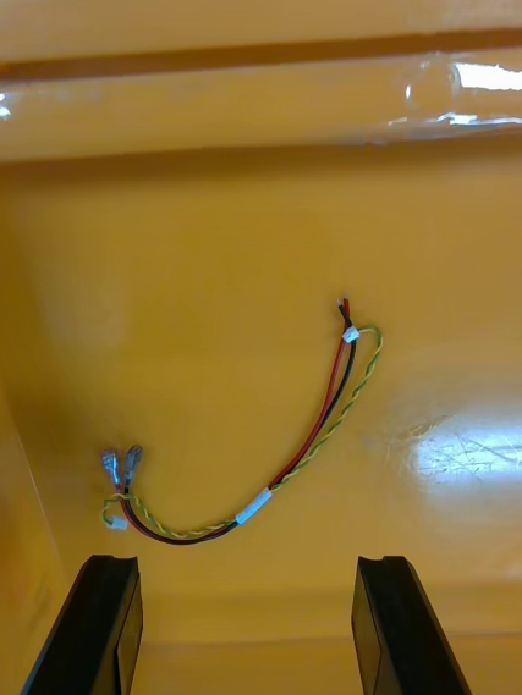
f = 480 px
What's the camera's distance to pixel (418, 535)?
Estimated at 24.8 centimeters.
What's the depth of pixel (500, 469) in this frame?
Close to 23.0 centimeters.
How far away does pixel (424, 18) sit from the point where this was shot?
The camera is 9.5 centimeters from pixel (424, 18).
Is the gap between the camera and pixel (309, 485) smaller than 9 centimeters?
Nope
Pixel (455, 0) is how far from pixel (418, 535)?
22.9 centimeters or so.
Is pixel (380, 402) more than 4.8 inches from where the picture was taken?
Yep
